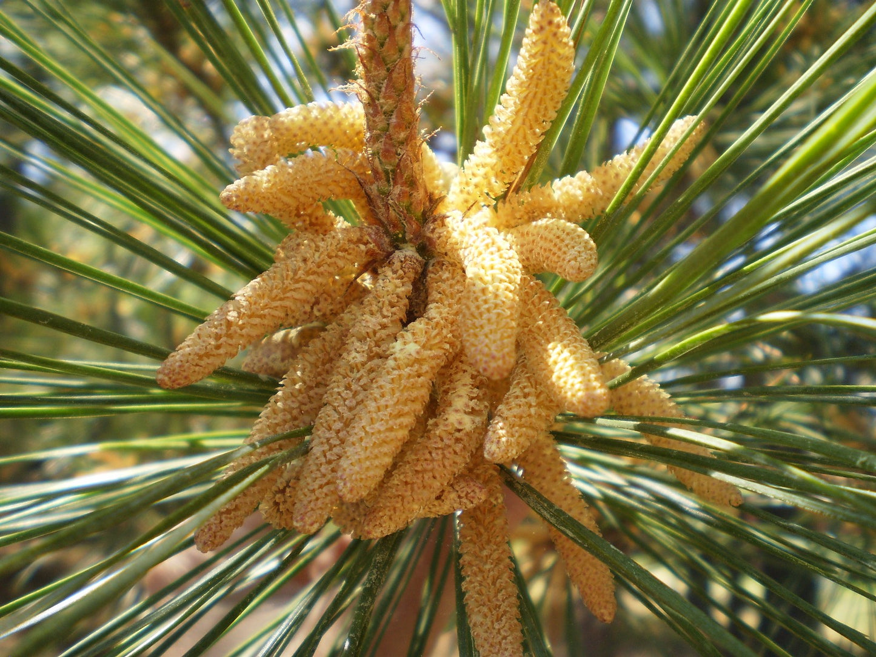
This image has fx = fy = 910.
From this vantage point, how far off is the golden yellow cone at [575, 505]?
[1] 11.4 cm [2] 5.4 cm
[1] 11.4 cm
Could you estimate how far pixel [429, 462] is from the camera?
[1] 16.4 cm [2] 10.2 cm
[2] 10.2 cm
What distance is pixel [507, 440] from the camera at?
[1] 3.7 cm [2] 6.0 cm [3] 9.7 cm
[3] 9.7 cm
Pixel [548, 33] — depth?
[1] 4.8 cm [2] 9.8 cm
[2] 9.8 cm
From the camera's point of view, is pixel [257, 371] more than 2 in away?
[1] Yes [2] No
[1] Yes
